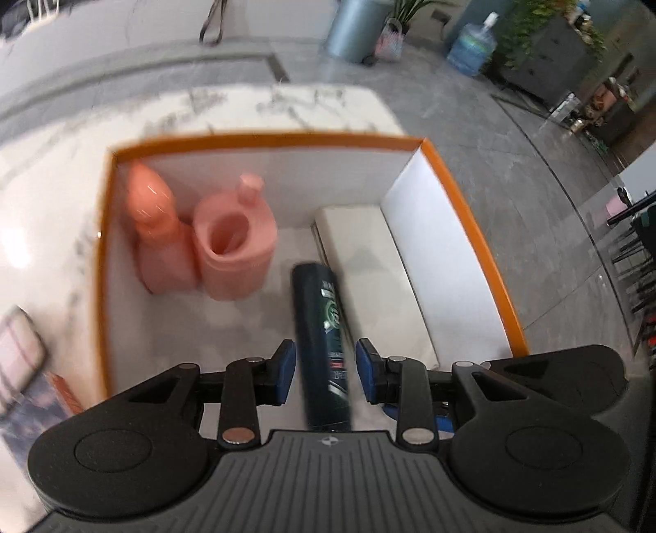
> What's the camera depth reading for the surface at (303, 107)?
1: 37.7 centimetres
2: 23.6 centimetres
1
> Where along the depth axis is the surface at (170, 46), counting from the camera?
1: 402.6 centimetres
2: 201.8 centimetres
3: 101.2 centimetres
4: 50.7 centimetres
3
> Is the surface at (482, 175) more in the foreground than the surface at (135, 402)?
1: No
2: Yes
1
